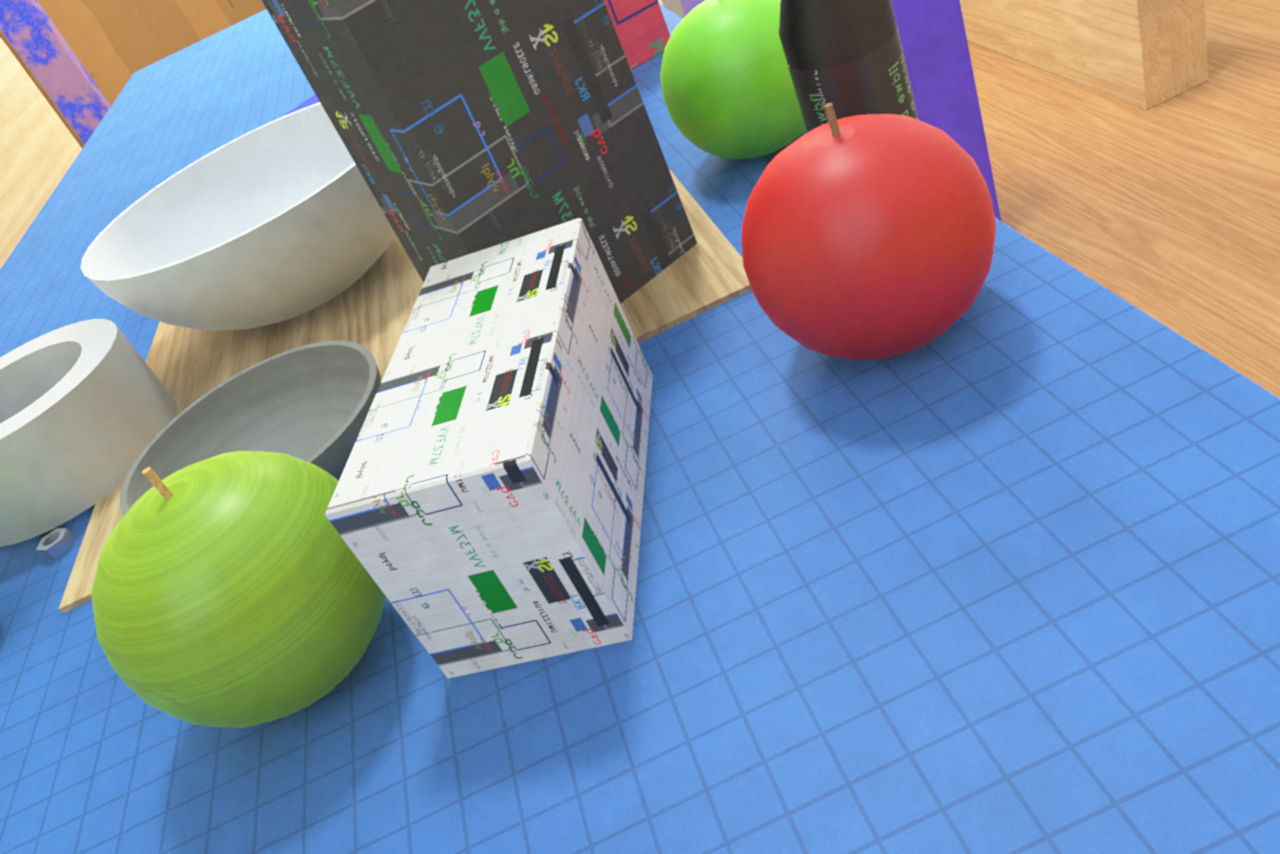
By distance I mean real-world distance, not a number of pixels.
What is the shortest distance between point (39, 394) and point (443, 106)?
0.308 m

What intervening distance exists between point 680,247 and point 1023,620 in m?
0.247

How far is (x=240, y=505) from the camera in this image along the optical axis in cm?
28.7

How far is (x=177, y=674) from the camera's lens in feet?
0.914

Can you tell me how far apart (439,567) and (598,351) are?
0.091 meters

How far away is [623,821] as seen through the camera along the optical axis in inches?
9.80

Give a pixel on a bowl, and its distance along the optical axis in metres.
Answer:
(260, 258), 0.491 metres

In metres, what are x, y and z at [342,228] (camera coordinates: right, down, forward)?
(-0.145, -0.097, 0.508)

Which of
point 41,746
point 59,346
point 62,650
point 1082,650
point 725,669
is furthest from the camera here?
point 59,346

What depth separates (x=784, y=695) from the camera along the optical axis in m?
0.260

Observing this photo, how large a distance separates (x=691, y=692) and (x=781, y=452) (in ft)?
0.301

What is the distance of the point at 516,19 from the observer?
0.376 m

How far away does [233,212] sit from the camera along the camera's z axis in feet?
2.094

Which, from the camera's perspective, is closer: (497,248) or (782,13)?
(497,248)

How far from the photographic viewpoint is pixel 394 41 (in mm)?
351

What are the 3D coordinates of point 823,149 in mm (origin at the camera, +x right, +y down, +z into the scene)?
(56, -84, 316)

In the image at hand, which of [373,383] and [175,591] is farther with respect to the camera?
[373,383]

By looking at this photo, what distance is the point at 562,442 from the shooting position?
0.916 ft
